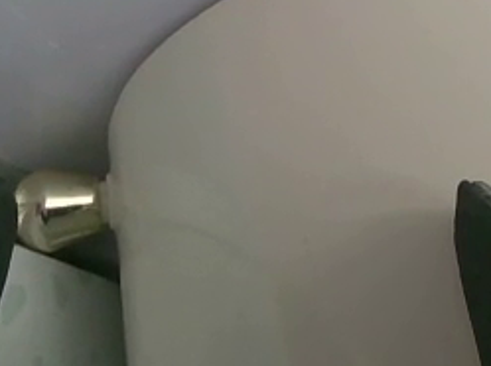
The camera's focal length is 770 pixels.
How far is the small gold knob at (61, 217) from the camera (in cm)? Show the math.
True size ≈ 2.3 cm
Edge pixels: (59, 171), (63, 246)
Apparent size = √((63 − 59)² + (246 − 171)²) = 75 px
Depth = focal length × true size ÷ apparent size = 770 × 2.3 ÷ 75 = 23.6 cm
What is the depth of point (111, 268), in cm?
27.2
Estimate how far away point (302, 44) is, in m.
0.179
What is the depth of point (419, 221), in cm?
14.8
